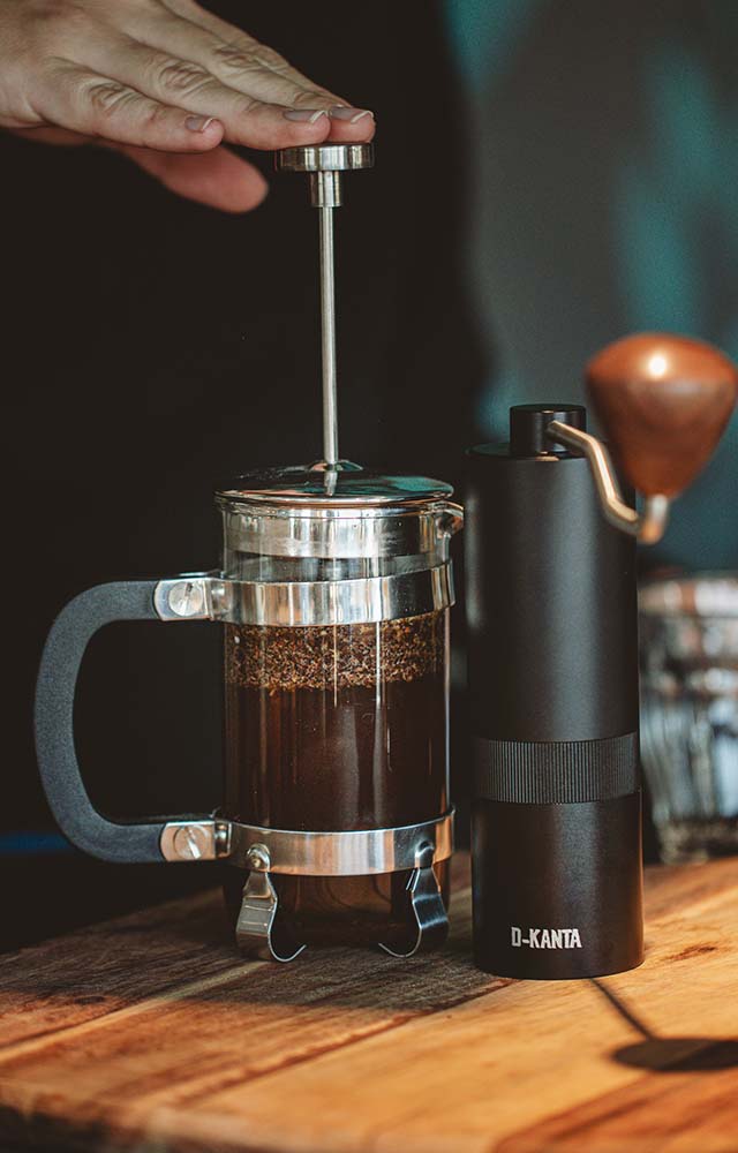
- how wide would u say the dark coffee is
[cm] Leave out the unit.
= 6.9
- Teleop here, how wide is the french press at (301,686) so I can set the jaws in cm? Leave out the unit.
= 12.7
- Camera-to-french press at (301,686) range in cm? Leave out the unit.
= 87.1
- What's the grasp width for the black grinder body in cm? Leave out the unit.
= 4.9
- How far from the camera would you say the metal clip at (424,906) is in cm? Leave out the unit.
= 88.9
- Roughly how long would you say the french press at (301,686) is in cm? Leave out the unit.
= 25.4
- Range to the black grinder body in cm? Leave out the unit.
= 85.2
